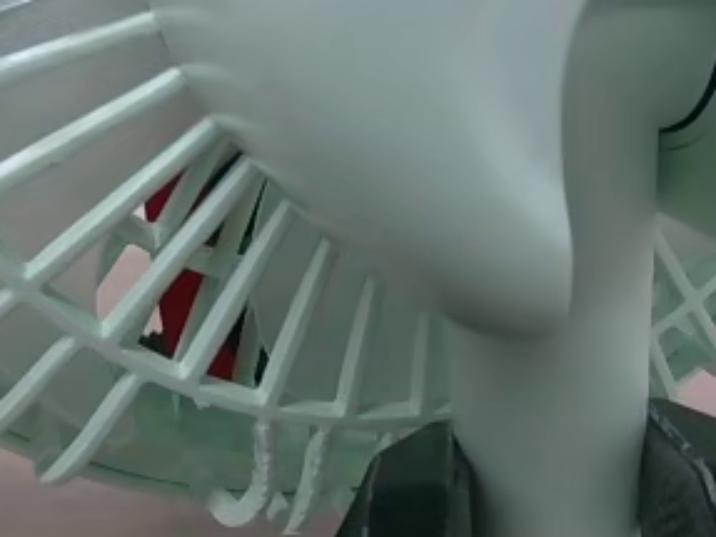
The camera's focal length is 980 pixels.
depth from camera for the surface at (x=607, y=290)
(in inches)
approx. 2.9in
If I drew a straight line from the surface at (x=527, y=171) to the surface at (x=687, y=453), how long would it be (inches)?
approx. 1.2in
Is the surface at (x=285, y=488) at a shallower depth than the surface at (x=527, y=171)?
no
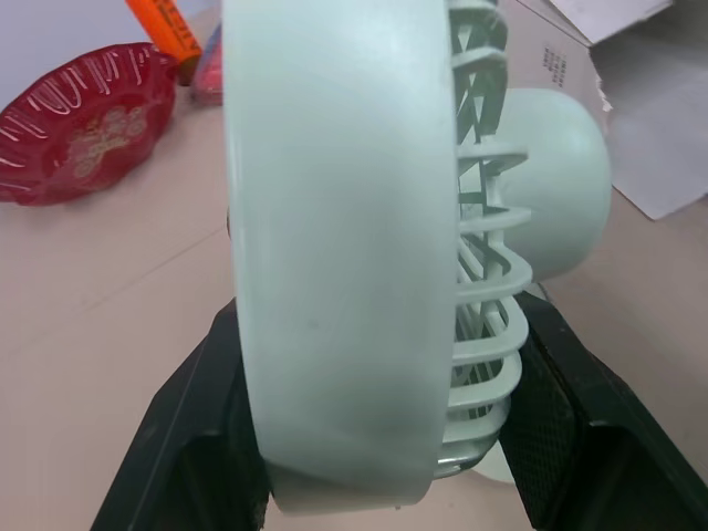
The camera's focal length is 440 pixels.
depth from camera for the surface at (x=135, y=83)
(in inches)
approx. 19.4in
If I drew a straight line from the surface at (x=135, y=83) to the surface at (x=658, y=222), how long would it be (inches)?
approx. 20.8in
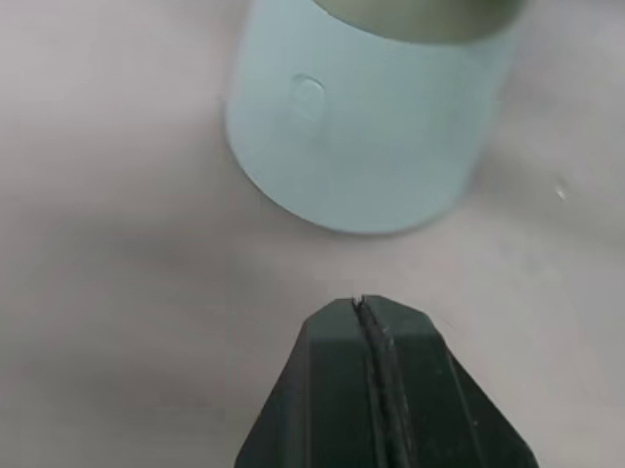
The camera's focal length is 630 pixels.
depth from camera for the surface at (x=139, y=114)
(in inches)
approx. 7.4in
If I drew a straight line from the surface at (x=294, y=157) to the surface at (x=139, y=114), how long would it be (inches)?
approx. 2.1in
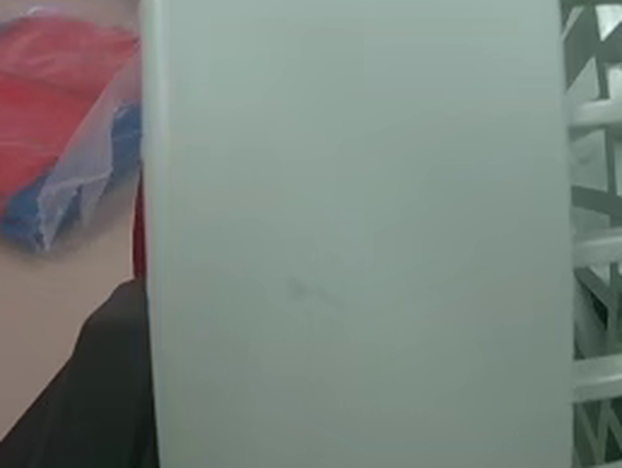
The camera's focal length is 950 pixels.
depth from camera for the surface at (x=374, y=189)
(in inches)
approx. 2.3in
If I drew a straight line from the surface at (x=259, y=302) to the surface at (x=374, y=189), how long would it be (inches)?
approx. 0.4in
